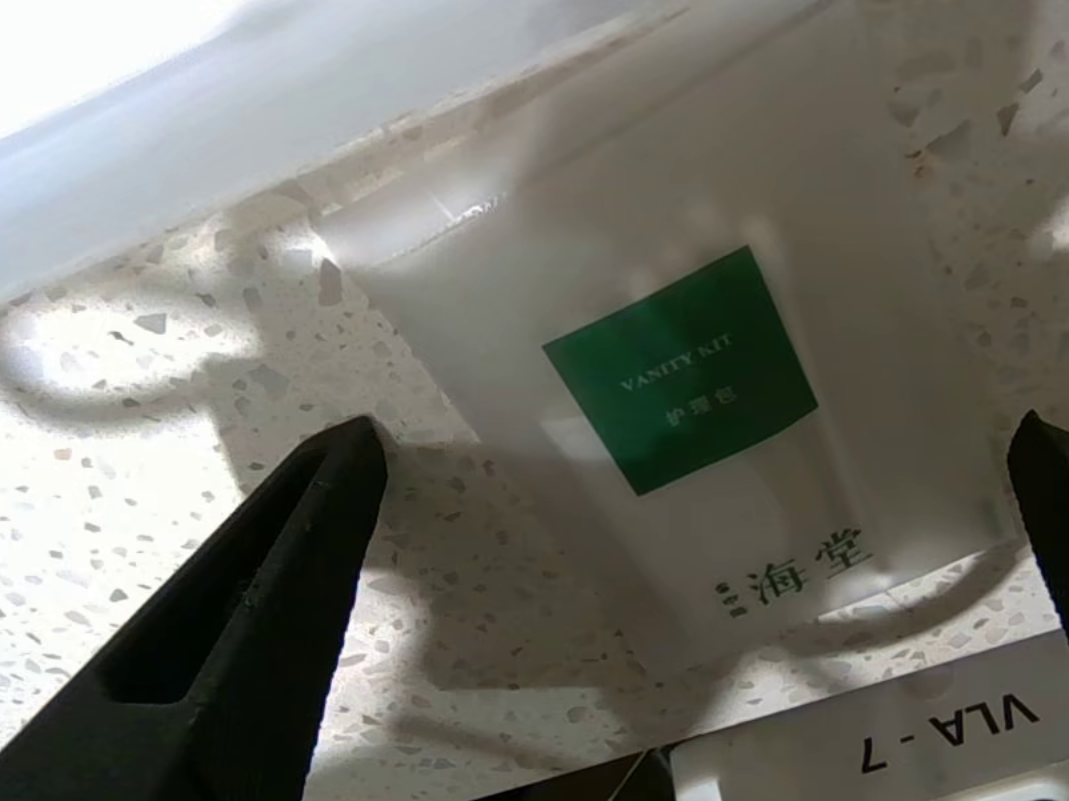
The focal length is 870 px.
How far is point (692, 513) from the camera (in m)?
0.138
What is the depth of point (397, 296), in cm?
11.1
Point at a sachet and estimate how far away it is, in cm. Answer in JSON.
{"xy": [693, 400], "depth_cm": 12.3}
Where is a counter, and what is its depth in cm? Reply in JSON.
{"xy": [12, 533], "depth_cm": 13.1}
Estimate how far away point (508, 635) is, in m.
0.154
